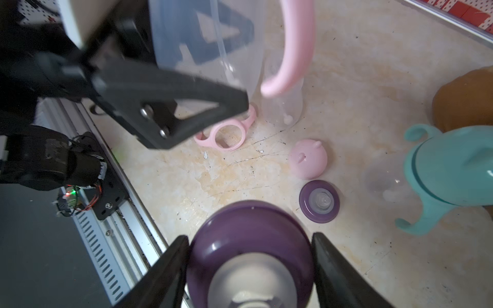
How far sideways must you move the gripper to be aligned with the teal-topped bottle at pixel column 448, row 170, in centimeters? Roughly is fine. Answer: 18 centimeters to the right
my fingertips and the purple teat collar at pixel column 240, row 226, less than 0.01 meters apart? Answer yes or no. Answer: no
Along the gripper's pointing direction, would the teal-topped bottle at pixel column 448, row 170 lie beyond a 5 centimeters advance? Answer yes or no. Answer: yes
